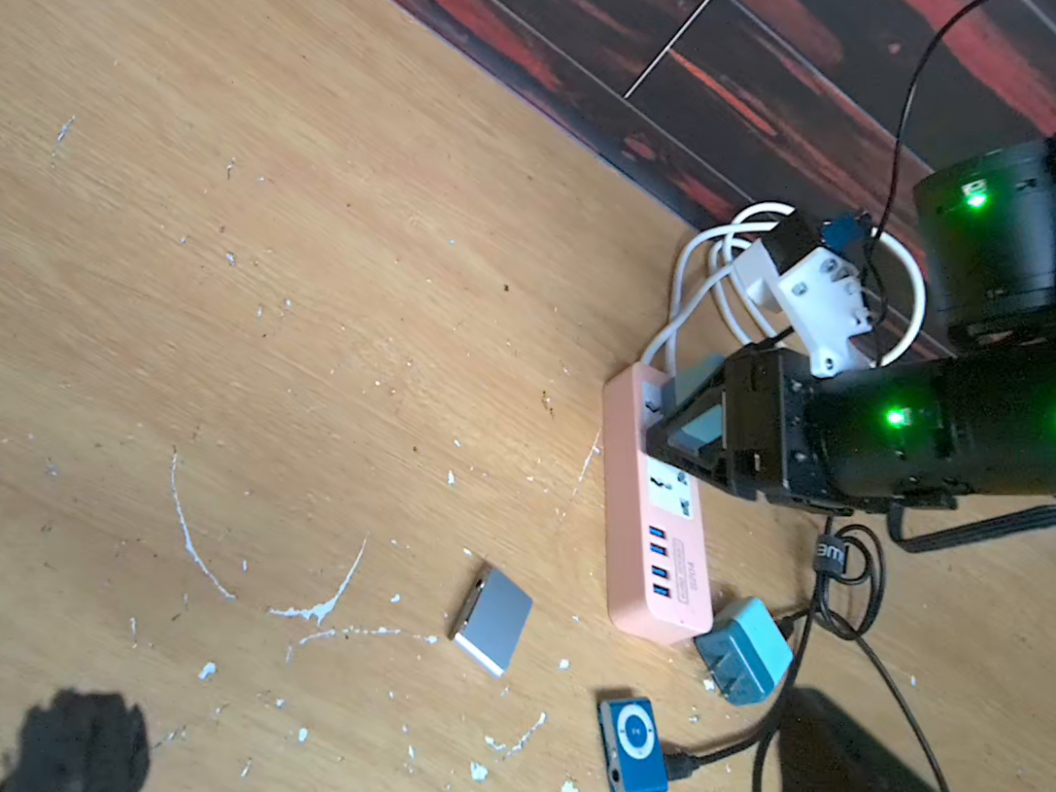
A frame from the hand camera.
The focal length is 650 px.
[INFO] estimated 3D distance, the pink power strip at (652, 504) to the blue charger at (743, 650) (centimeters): 8.6
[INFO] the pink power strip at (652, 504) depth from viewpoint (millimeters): 377
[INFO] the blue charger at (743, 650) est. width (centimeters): 4.6
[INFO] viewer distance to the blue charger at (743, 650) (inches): 14.2
